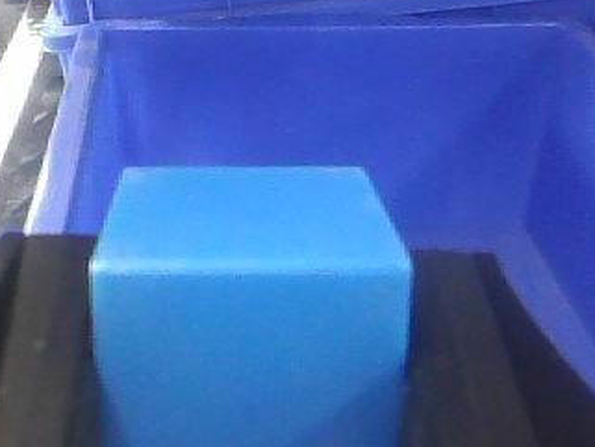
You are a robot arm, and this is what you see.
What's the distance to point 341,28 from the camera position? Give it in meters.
0.589
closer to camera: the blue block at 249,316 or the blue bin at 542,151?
blue block
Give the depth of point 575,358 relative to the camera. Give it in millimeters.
582
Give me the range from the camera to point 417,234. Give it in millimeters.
676
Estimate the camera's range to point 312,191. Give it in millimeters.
118
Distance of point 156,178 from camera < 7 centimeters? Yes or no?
No
